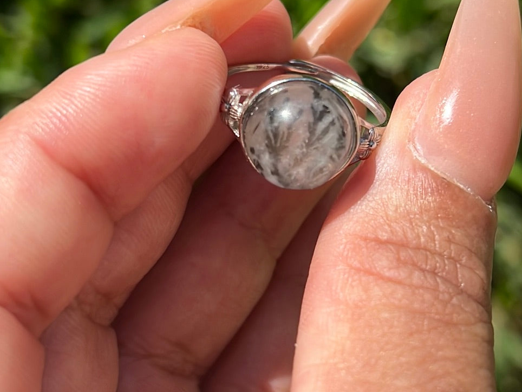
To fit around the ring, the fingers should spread 20 mm.
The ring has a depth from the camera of 124 mm.
